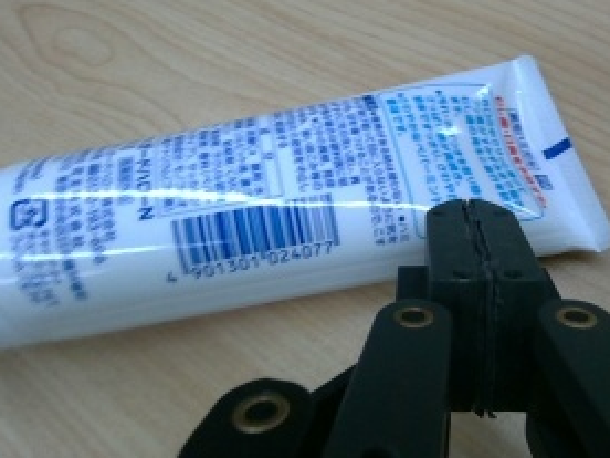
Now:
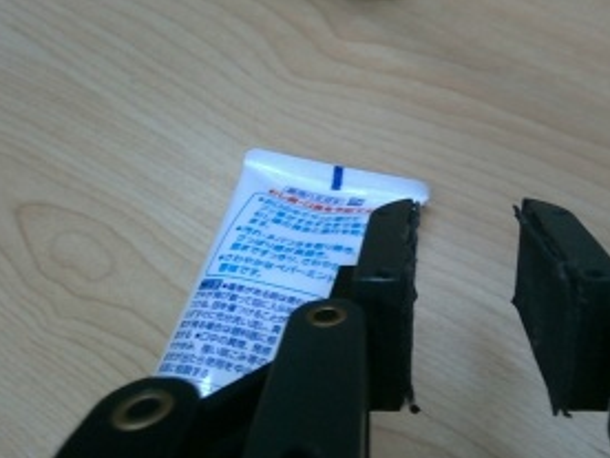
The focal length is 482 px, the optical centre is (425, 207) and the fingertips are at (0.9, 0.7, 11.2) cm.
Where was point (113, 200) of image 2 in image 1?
[113, 2]
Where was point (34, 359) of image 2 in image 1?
[39, 127]
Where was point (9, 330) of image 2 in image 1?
[16, 104]
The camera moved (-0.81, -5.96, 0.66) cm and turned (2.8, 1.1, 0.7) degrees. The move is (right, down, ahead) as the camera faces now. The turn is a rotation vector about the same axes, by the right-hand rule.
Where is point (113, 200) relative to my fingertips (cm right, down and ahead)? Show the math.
Same point in image 1: (113, 2)
Lens distortion: small
With the camera's turn undone = (113, 2) rotated by (-2.8, -1.1, -0.7) degrees = (104, 31)
Parallax in y = 31 - 200 = -169 px
Pixels from centre = 31 - 207 = -176 px
Depth = (focal length * move down - pixels from centre * move ahead) / parallax = (482 * (-5.96) - (-176) * 0.66) / (-169) = (-2872.72 - (-116.16)) / (-169) = -2756.56 / (-169) = 16.3 cm
Right of the camera = (x - centre x) * depth / focal length = (113 - 425) * 16.3 / 482 = -10.6 cm
Down from the camera = (y - centre y) * depth / focal length = (200 - 207) * 16.3 / 482 = -0.2 cm
Offset = (right, down, depth) - fingertips = (-10.6, -0.2, 16.3) - (0.9, 0.7, 11.2) = (-11.5, -0.9, 5.1) cm
Would closing now pinch that exact spot? no
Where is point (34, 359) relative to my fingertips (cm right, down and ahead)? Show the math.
Same point in image 1: (39, 127)
Lens distortion: small
With the camera's turn undone = (39, 127) rotated by (-2.8, -1.1, -0.7) degrees = (25, 155)
Parallax in y = 155 - 359 = -204 px
Pixels from centre = 155 - 207 = -52 px
Depth = (focal length * move down - pixels from centre * move ahead) / parallax = (482 * (-5.96) - (-52) * 0.66) / (-204) = (-2872.72 - (-34.32)) / (-204) = -2838.4 / (-204) = 13.9 cm
Right of the camera = (x - centre x) * depth / focal length = (34 - 425) * 13.9 / 482 = -11.3 cm
Down from the camera = (y - centre y) * depth / focal length = (359 - 207) * 13.9 / 482 = 4.4 cm
Offset = (right, down, depth) - fingertips = (-11.3, 4.4, 13.9) - (0.9, 0.7, 11.2) = (-12.2, 3.7, 2.7) cm
Would closing now pinch that exact spot? no
